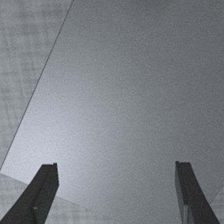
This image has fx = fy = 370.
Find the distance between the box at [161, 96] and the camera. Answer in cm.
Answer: The box at [161, 96] sits about 22.7 centimeters away.
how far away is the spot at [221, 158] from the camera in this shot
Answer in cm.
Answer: 24.0 centimeters from the camera.
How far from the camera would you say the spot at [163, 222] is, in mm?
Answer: It's about 263 millimeters away.
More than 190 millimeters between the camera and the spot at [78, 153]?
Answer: yes
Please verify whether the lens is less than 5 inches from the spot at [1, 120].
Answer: no
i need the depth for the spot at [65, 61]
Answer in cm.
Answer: Looks like 22.3 centimeters.
